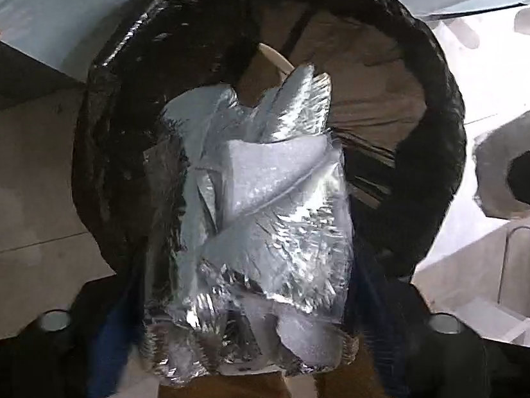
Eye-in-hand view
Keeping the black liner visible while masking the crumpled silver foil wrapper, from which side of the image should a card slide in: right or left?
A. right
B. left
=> B. left
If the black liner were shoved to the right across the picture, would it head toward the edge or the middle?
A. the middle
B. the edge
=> B. the edge
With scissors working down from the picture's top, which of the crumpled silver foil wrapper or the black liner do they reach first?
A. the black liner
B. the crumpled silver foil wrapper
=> A. the black liner
